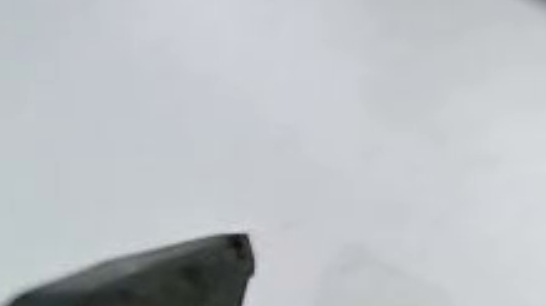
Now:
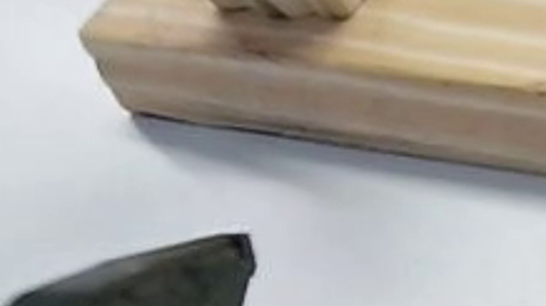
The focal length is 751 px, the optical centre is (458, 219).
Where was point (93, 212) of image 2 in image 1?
out of view
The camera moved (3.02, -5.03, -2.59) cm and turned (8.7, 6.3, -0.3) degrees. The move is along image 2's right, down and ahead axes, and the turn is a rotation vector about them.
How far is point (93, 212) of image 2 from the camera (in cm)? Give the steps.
Same point in image 1: out of view, so can't triangulate
Depth by eye ≈ 19.2 cm
